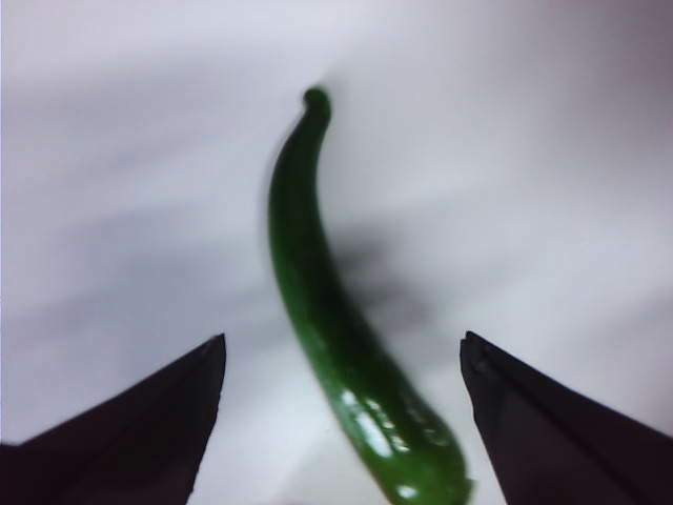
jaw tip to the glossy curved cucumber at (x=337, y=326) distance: 32 mm
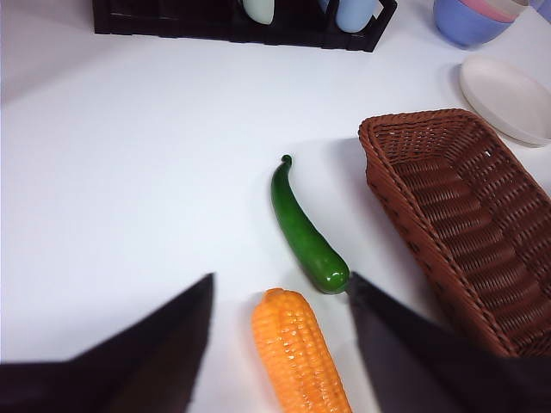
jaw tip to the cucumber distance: 219 mm
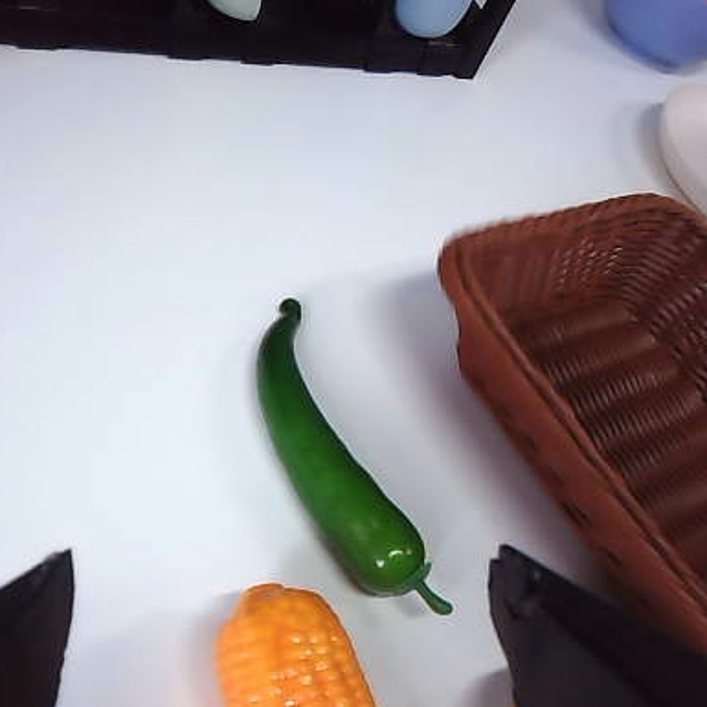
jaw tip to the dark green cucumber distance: 218 mm
